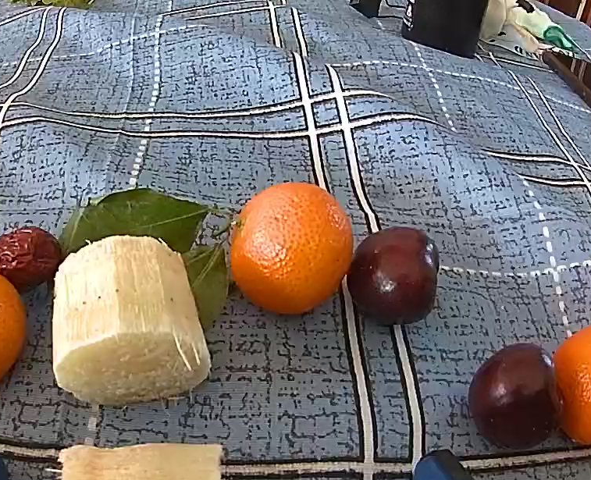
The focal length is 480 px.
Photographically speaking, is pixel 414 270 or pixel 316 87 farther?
pixel 316 87

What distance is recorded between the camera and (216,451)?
0.087 m

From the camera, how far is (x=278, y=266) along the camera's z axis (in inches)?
4.96

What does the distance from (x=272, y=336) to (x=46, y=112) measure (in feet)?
0.487

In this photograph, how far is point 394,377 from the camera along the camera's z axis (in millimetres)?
130

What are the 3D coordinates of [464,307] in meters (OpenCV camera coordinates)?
(0.057, 0.021, 0.152)

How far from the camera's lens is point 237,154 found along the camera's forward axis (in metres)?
0.193

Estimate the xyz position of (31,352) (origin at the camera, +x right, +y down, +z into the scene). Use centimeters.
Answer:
(-7.4, 3.1, 11.8)

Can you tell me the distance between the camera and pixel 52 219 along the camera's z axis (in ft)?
0.509

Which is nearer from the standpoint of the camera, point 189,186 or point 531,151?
point 189,186

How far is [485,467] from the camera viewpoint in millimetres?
115

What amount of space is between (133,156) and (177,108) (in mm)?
45

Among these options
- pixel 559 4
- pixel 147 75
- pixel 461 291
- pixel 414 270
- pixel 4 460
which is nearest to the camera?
pixel 4 460

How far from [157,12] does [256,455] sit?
306 millimetres

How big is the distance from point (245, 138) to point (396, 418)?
5.13 inches

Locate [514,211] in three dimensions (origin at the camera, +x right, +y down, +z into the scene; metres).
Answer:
(0.086, -0.014, 0.175)

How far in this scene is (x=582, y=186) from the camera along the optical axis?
219 millimetres

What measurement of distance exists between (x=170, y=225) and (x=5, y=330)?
53mm

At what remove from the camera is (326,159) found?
0.198 meters

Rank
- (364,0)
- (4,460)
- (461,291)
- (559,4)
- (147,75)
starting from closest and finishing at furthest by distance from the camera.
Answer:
(4,460) → (461,291) → (147,75) → (364,0) → (559,4)

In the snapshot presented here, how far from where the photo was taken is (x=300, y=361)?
12.8cm

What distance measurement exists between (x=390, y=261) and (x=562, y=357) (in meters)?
0.062
